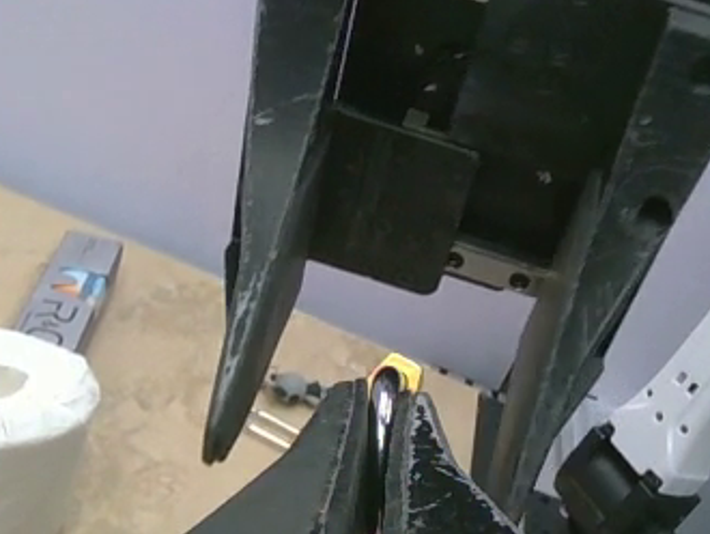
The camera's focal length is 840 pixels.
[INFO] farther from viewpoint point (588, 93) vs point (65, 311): point (65, 311)
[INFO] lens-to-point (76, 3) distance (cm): 81.3
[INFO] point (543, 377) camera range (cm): 17.5
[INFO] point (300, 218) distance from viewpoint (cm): 19.3
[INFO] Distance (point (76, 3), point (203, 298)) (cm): 30.3
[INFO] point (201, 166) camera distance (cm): 85.6
